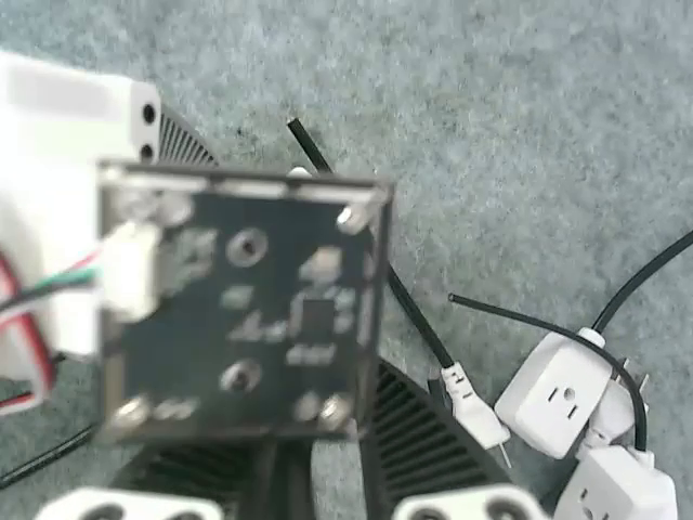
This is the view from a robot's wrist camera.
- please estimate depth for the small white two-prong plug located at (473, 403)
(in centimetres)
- approximately 22.0 cm
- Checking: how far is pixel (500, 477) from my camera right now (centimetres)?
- approximately 8.0 cm
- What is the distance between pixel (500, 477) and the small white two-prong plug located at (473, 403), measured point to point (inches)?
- approximately 5.7 in
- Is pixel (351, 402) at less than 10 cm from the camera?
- yes
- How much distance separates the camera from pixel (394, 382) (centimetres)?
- approximately 10.5 cm
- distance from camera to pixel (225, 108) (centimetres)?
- approximately 21.6 cm
